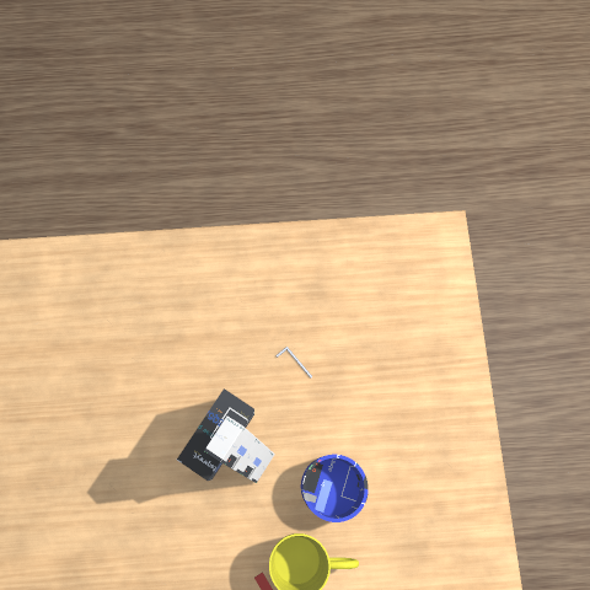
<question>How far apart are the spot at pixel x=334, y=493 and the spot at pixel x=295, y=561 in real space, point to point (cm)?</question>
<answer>10.2</answer>
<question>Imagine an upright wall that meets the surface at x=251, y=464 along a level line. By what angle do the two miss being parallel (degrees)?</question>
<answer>15</answer>
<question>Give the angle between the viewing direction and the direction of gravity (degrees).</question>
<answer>14</answer>
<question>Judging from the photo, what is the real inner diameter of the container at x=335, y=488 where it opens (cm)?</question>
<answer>7.5</answer>
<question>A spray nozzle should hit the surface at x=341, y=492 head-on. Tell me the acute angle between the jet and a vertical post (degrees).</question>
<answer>0</answer>
